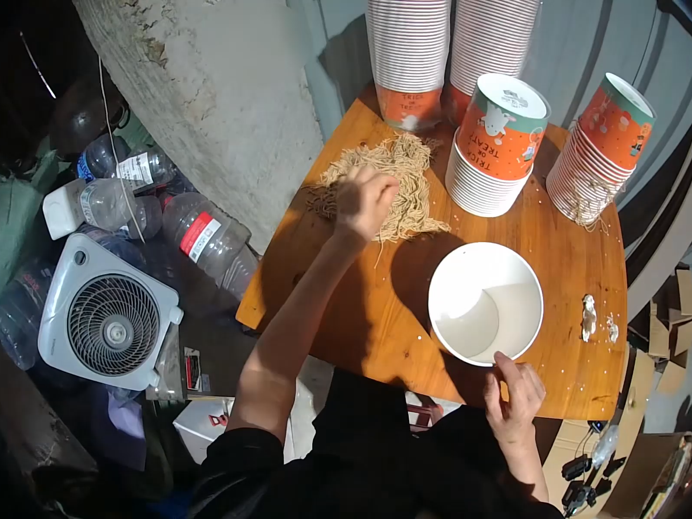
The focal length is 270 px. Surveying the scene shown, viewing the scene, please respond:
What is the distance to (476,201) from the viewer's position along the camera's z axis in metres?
0.470

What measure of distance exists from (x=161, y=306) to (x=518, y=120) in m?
0.838

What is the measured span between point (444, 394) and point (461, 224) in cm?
32.2

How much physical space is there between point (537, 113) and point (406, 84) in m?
0.291

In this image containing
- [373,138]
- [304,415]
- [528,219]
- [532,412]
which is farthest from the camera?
[304,415]

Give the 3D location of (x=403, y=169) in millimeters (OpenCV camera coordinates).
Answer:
(105, -167, 466)

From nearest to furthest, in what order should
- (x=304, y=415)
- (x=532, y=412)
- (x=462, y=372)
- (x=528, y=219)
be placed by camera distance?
1. (x=532, y=412)
2. (x=462, y=372)
3. (x=528, y=219)
4. (x=304, y=415)

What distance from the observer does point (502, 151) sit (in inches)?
13.29

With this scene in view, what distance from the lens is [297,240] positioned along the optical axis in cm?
52.8

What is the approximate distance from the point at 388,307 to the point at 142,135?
1189 millimetres

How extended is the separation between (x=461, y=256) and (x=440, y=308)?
11.7cm

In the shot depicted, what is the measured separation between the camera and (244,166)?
0.713 m

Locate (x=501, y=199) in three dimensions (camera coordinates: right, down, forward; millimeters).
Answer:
(309, -118, 454)

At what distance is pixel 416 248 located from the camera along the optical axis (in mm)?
487

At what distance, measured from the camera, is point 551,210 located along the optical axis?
18.69 inches

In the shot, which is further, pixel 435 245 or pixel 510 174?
pixel 435 245

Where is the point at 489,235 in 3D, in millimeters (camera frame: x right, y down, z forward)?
(287, -47, 475)

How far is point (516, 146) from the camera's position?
1.041 feet

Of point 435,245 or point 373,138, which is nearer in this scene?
point 435,245

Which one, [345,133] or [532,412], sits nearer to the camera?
[532,412]

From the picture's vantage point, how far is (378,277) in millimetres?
472

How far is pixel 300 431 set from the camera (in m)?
0.966

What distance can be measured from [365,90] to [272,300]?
0.695m
